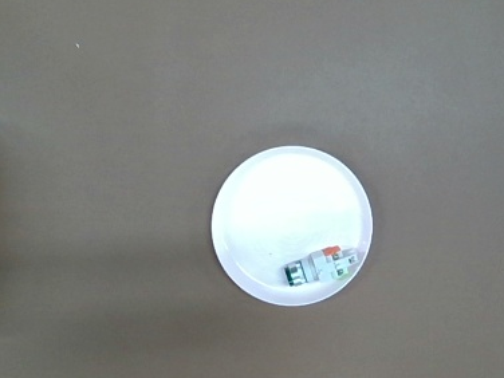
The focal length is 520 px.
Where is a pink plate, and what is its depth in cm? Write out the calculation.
Pixel: (278, 209)
Endpoints: (211, 226), (371, 226)
Size in pixels = 371 − 211 = 160 px
Real size ≈ 18.5 cm
Depth = focal length × real size ÷ size in pixels = 520 × 18.5 ÷ 160 = 60.1 cm
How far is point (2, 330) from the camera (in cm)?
61.9
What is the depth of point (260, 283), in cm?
60.9
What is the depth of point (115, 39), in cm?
58.4
